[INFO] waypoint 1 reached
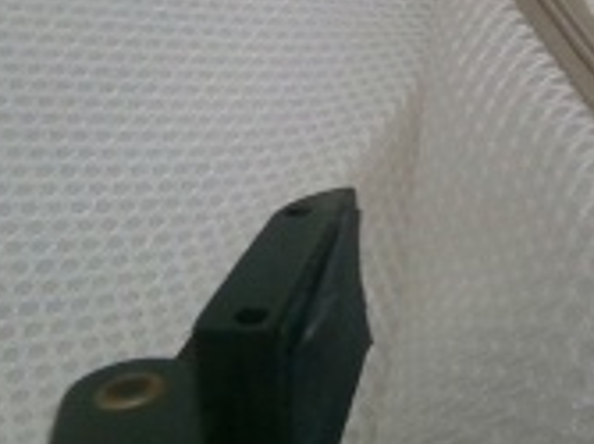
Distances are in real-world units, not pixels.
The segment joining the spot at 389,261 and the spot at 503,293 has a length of 2.0 inches.
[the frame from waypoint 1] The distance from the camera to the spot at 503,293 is 4.3 inches.
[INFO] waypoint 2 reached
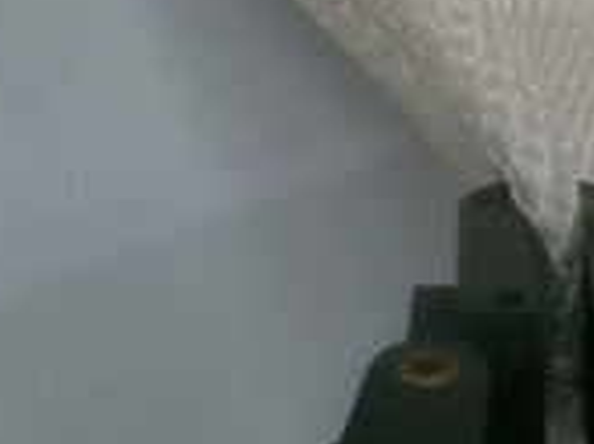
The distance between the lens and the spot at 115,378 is 4.9 inches.
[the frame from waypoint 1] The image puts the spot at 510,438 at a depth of 3.8 inches.
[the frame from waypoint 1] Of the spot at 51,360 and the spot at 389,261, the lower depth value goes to the spot at 51,360.
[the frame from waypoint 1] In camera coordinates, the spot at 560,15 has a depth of 5.0 inches.
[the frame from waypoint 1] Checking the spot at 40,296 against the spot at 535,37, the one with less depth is the spot at 535,37.
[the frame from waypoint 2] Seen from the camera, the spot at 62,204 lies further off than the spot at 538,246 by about 1.6 inches.
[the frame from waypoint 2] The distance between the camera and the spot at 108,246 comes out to 5.2 inches.
